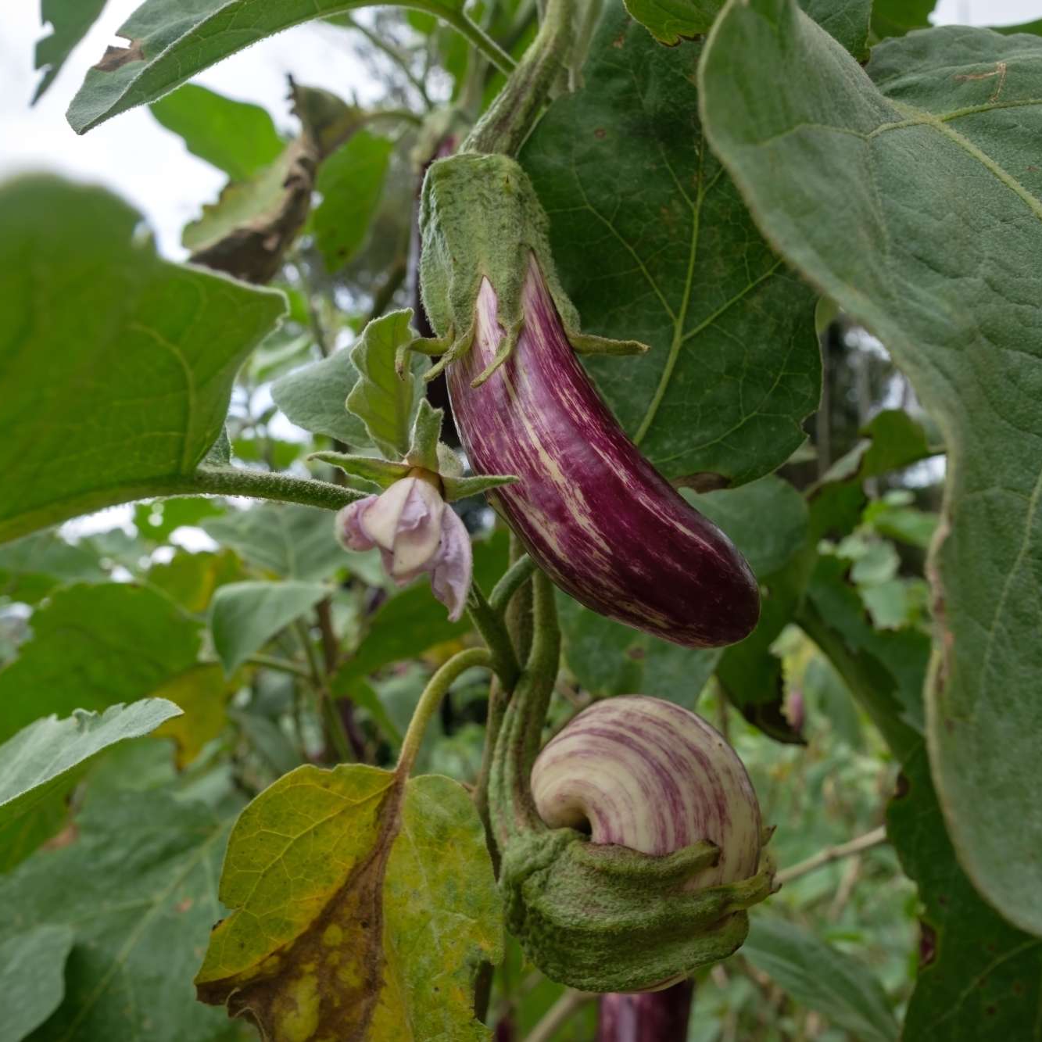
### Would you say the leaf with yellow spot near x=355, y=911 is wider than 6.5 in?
No.

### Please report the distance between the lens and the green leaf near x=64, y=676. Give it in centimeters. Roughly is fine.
67 cm.

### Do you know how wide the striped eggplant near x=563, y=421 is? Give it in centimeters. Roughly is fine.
5 cm.

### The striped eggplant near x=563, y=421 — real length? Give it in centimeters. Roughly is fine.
13 cm.

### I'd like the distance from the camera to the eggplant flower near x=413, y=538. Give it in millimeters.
337 mm.

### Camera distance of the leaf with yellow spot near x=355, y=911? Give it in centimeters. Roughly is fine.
39 cm.

